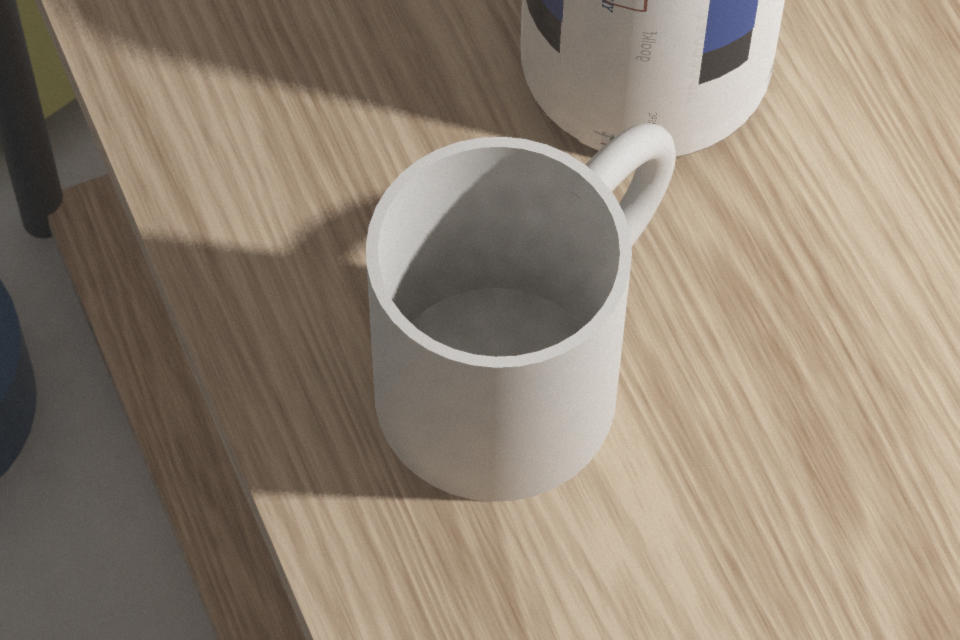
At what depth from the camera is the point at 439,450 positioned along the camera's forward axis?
2.419 feet

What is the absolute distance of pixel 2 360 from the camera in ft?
3.59

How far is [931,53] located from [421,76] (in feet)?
0.49

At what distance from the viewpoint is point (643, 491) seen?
2.488 ft

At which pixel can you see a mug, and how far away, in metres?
(506, 289), 0.783 metres

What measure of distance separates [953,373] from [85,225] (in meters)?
0.49

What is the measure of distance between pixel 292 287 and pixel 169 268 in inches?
1.39

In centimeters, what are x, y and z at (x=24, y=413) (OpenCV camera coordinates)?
(-18.2, 3.7, 111.8)

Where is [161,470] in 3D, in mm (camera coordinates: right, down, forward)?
(-126, 59, 1106)

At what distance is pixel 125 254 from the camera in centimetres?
115.3

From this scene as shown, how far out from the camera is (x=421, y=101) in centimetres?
81.8

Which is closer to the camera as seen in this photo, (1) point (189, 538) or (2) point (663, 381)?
(2) point (663, 381)

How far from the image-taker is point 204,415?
3.668 feet

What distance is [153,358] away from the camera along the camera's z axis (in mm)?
1130

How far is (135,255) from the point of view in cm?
115.3

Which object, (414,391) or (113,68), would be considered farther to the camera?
(113,68)

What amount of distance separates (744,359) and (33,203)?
0.46 metres
